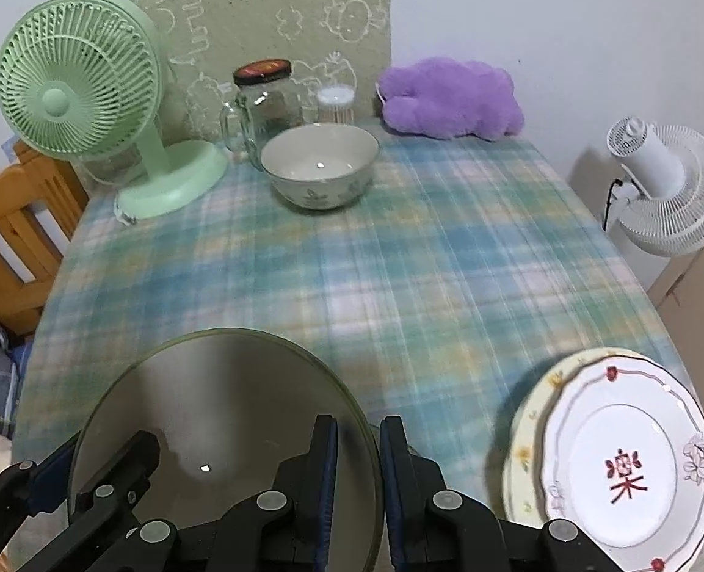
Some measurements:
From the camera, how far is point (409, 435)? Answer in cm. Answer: Around 25.5 cm
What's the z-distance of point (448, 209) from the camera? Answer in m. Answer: Around 0.415 m
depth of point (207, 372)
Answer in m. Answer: Around 0.141 m
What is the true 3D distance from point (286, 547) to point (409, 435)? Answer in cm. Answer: Around 20.9 cm
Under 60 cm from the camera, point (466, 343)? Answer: Yes
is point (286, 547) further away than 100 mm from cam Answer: No
